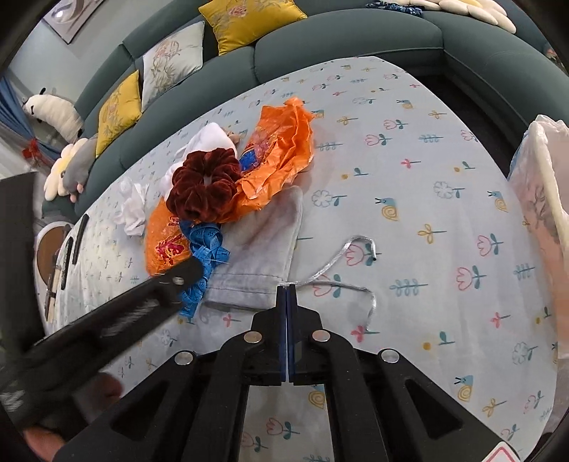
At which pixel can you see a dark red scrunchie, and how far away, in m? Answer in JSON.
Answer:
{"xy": [204, 186], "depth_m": 0.154}

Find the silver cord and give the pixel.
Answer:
(332, 262)

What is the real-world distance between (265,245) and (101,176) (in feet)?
3.801

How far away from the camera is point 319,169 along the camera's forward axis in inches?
7.11

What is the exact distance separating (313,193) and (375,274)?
80mm

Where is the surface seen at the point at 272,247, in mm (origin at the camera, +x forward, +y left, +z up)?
(161, 10, -6)

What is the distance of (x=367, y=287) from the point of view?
0.130m

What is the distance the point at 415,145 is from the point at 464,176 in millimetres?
50

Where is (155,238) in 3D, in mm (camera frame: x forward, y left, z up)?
(186, 125, 0)

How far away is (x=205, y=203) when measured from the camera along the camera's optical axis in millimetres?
149

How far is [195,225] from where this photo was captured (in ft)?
0.533

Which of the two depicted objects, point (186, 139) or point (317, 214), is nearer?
point (317, 214)

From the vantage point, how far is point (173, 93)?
0.684m

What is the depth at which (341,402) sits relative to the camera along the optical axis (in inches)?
1.86

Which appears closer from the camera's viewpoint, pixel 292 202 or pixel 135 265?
pixel 292 202

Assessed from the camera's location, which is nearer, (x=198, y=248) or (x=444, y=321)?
(x=444, y=321)

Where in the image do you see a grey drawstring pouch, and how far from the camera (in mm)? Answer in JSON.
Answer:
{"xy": [262, 244], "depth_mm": 166}

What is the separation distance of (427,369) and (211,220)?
0.177 m

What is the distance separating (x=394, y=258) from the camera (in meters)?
0.130

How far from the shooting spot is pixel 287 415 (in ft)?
0.370
